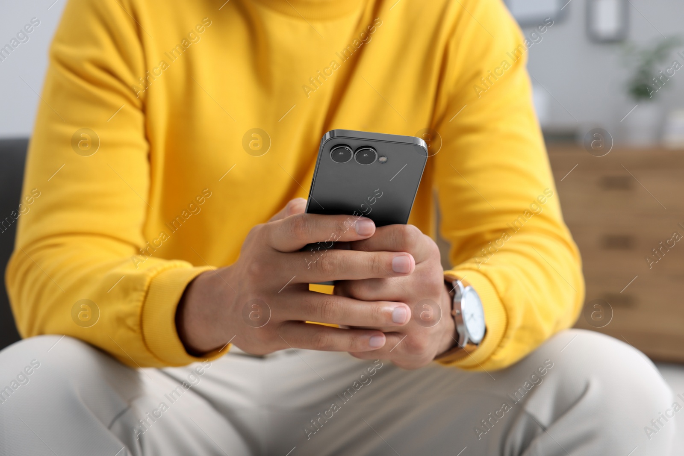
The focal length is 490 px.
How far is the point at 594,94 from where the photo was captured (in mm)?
1926

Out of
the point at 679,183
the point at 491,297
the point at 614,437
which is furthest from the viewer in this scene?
the point at 679,183

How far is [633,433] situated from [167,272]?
1.56ft

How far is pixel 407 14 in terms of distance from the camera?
75cm

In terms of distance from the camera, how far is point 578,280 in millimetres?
634

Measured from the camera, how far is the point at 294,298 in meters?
0.44

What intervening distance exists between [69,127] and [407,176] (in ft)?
1.56

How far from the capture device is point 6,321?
33.2 inches

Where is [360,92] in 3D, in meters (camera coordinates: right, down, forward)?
(0.03, -0.20, 0.73)

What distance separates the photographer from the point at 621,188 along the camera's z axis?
5.02 ft

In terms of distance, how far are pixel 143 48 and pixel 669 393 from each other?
74cm

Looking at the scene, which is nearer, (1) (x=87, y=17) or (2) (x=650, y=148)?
(1) (x=87, y=17)

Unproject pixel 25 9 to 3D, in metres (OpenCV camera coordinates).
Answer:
(-0.85, -0.59, 1.32)

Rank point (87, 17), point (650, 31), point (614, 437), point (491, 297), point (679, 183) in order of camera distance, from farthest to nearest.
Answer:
1. point (650, 31)
2. point (679, 183)
3. point (87, 17)
4. point (491, 297)
5. point (614, 437)

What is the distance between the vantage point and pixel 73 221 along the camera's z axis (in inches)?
23.3

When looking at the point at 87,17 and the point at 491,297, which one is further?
the point at 87,17

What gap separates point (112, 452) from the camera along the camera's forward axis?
0.45 m

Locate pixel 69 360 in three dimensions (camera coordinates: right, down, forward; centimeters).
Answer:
(-26, 13, 47)

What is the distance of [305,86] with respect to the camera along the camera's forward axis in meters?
0.71

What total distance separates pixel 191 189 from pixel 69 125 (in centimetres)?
17

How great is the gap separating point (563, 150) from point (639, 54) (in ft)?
1.65

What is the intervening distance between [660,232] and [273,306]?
145cm

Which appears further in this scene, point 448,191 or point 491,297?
point 448,191
